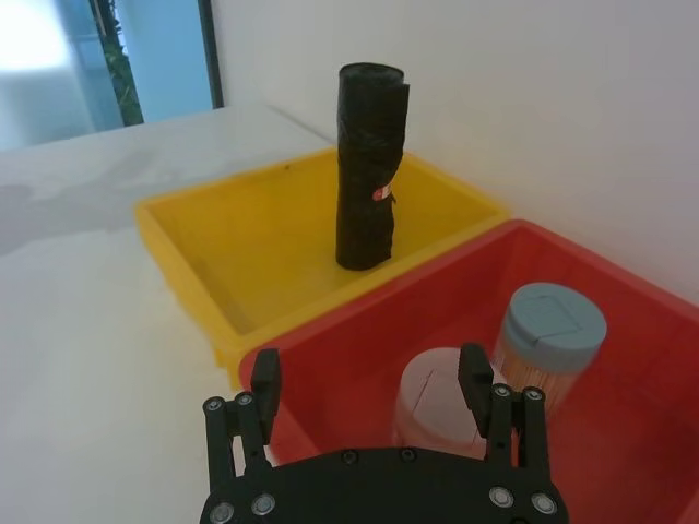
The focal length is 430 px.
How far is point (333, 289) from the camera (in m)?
0.360
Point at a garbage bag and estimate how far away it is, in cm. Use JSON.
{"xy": [372, 100], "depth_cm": 27.9}
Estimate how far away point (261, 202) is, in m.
0.390
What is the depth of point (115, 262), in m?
0.380
